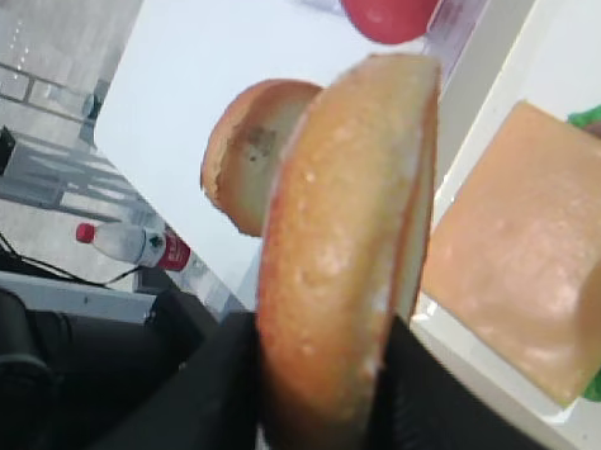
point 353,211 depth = 9.2 cm
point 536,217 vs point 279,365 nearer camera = point 279,365
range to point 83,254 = 285.7 cm
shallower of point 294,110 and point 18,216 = point 294,110
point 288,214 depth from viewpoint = 9.9 cm
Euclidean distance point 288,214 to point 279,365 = 2.4 cm
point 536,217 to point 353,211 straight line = 16.3 cm
